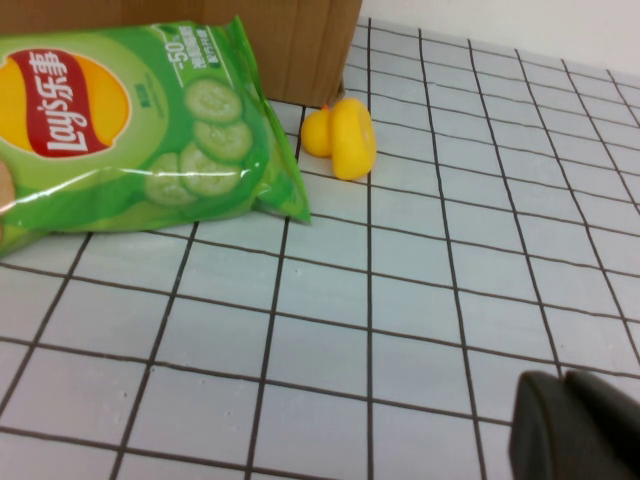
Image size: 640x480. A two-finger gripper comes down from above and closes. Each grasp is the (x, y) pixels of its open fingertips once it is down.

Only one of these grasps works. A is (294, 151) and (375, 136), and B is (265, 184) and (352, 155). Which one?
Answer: A

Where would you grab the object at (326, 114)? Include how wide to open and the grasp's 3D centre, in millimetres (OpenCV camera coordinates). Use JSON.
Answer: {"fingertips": [[287, 160], [389, 136]], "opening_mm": 83, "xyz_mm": [15, -68, 392]}

